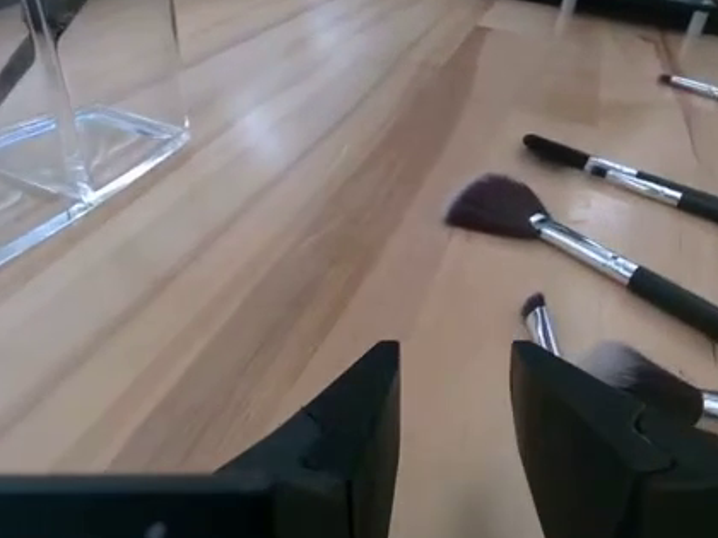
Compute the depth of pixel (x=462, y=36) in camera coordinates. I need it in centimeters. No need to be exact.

37 centimeters

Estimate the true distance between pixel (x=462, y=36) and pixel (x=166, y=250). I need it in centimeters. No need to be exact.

28 centimeters

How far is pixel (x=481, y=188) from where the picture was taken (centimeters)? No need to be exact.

20 centimeters

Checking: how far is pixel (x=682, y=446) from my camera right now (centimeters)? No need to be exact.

6 centimeters

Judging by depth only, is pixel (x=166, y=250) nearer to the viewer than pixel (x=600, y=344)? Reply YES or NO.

NO

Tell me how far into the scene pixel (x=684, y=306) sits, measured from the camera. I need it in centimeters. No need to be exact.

15 centimeters

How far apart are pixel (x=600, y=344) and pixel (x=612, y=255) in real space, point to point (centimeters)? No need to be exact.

4 centimeters

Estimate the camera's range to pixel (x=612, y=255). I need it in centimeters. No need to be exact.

17 centimeters

